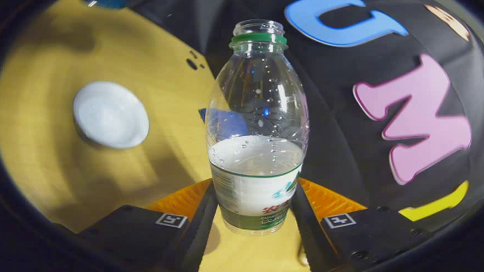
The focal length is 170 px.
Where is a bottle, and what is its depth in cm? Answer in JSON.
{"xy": [258, 109], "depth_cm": 8.5}
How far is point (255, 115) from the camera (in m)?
0.085
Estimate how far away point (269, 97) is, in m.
0.085
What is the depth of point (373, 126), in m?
0.345
